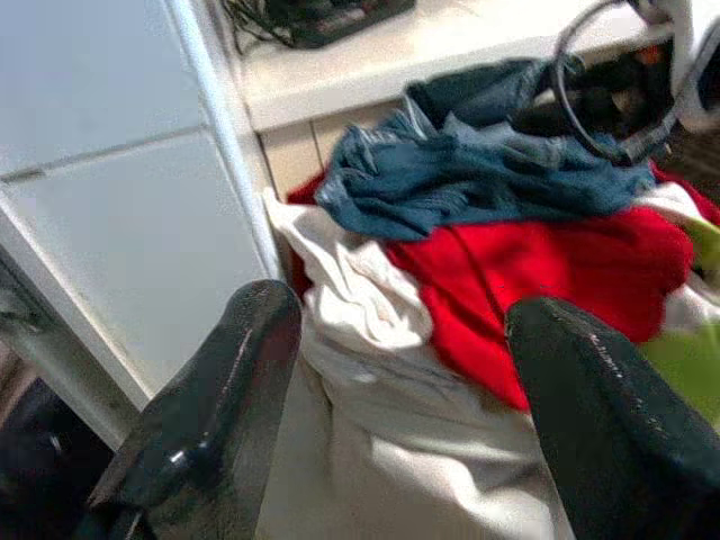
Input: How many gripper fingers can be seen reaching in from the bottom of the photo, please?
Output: Two
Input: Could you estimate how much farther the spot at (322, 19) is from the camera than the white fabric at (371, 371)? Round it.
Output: The spot at (322, 19) is 12 inches farther back.
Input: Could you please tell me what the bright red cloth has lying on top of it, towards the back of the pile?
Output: Blue denim clothing
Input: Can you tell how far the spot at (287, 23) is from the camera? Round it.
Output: 25 inches or so.
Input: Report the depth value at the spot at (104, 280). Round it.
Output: Depth: 12 inches.
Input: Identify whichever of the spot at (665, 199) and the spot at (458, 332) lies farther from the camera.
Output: It would be the spot at (665, 199).
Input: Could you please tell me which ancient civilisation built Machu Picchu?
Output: The Inca
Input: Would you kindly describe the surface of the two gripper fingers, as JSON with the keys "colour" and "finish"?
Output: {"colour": "black", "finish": "shiny"}
